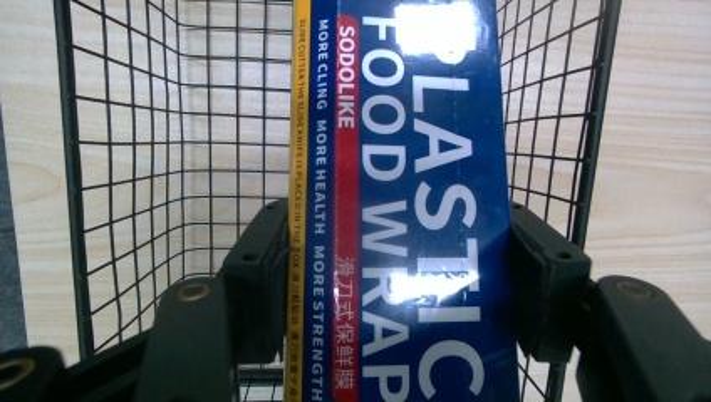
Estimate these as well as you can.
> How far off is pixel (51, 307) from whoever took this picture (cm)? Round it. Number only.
18
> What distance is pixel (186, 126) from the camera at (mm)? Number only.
169
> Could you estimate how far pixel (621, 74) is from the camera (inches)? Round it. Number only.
7
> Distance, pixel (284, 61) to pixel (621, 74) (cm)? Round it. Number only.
16
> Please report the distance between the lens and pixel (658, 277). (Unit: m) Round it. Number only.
0.20
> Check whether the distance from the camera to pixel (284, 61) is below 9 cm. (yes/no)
no
